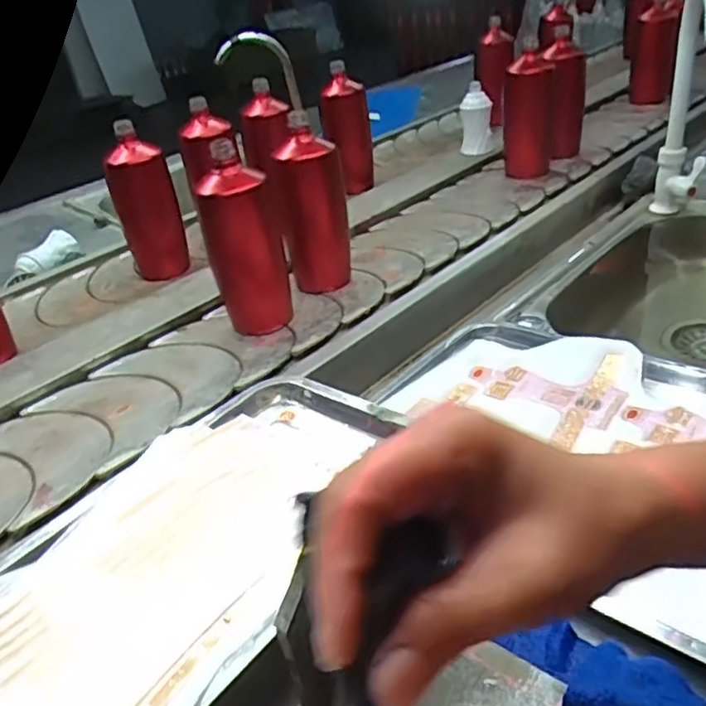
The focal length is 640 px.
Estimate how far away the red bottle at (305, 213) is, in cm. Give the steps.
Opposite edges: (298, 110), (324, 294)
Actual size ~ 22.8 cm
Apparent size = sqrt((324 - 298)**2 + (294 - 110)**2) = 186 px
Distance from the camera = focal length * actual size / apparent size = 640 * 22.8 / 186 = 78.5 cm
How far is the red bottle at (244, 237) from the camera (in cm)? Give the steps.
Opposite edges: (217, 138), (267, 334)
Actual size ~ 22.5 cm
Apparent size = sqrt((267 - 217)**2 + (334 - 138)**2) = 202 px
Distance from the camera = focal length * actual size / apparent size = 640 * 22.5 / 202 = 71.3 cm
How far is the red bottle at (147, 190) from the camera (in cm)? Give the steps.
Opposite edges: (119, 118), (169, 279)
Actual size ~ 23.6 cm
Apparent size = sqrt((169 - 119)**2 + (279 - 118)**2) = 169 px
Distance from the camera = focal length * actual size / apparent size = 640 * 23.6 / 169 = 89.4 cm
